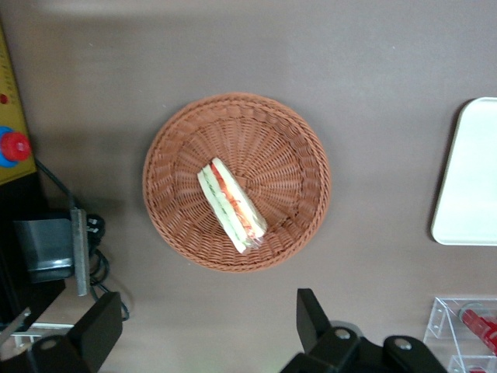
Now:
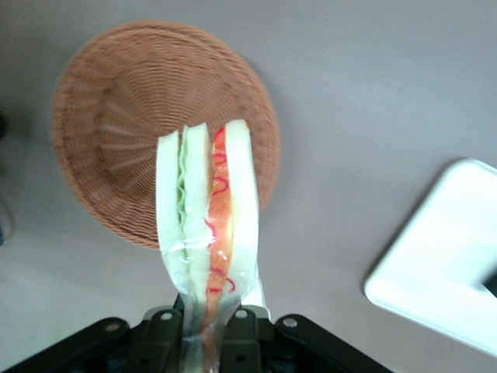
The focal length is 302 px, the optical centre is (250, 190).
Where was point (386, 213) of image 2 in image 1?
[424, 168]
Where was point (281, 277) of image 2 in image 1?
[359, 254]
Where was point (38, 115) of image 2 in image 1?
[125, 204]
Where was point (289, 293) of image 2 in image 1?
[371, 264]
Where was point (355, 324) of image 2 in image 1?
[436, 269]
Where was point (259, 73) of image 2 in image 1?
[284, 103]
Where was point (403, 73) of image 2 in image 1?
[394, 57]
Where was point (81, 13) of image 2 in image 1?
[136, 116]
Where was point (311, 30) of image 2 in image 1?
[312, 56]
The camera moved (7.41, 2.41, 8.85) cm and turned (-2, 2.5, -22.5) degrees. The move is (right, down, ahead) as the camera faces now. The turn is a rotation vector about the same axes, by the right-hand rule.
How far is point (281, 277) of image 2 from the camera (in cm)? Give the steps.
Same point in image 1: (359, 254)
Lens distortion: small
Corrected for the turn = (359, 254) rotated by (2, -2.5, 22.5) degrees = (314, 276)
Shift in x = 314 - 281 = 33 px
Pixels from centre = 314 - 250 = 64 px
Depth = (focal length * move right - pixels from centre * move ahead) / shift = (302 * 7.41 - 64 * 8.85) / 33 = (2237.82 - 566.4) / 33 = 1671.42 / 33 = 50.6 cm
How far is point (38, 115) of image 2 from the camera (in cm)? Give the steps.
Same point in image 1: (125, 204)
Lens distortion: small
Corrected for the turn = (125, 204) rotated by (2, -2.5, 22.5) degrees = (116, 141)
Shift in x = 116 - 38 = 78 px
Pixels from centre = 116 - 250 = -134 px
Depth = (focal length * move right - pixels from centre * move ahead) / shift = (302 * 7.41 - (-134) * 8.85) / 78 = (2237.82 - (-1185.9)) / 78 = 3423.72 / 78 = 43.9 cm
